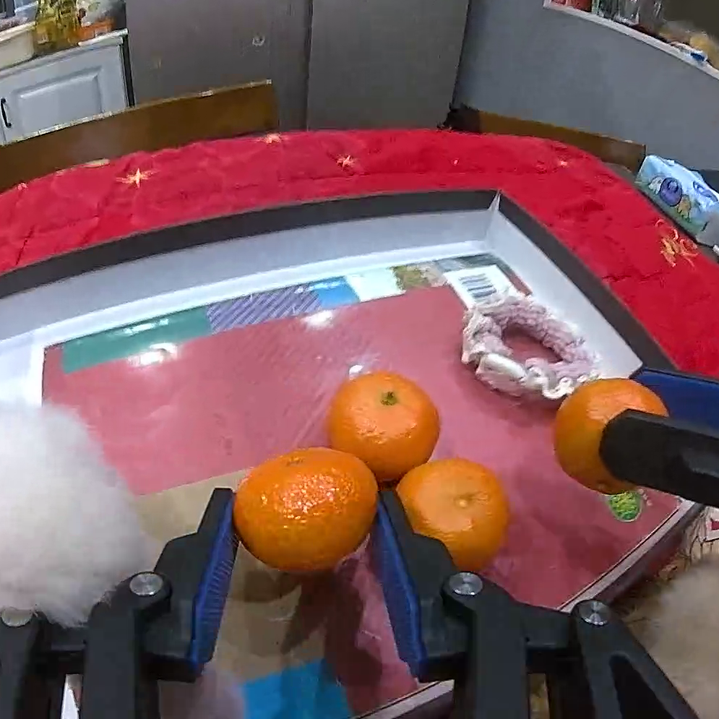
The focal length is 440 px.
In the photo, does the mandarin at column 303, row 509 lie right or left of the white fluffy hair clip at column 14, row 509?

Right.

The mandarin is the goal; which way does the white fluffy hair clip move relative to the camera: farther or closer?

Farther.

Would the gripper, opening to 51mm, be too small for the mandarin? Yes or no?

No.

